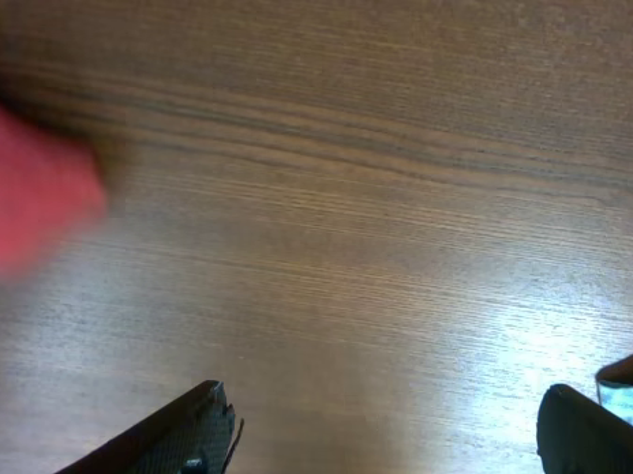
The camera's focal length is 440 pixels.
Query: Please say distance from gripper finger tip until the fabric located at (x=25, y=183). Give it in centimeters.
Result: 28.3
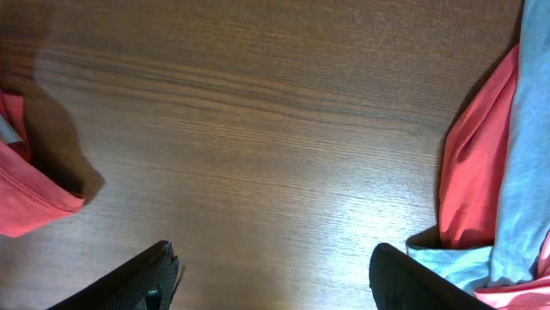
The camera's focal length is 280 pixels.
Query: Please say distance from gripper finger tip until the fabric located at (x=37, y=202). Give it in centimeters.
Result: 28.8
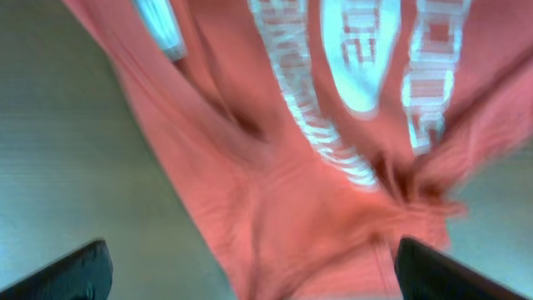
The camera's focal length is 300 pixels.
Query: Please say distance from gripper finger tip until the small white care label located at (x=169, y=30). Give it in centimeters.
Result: 13.7
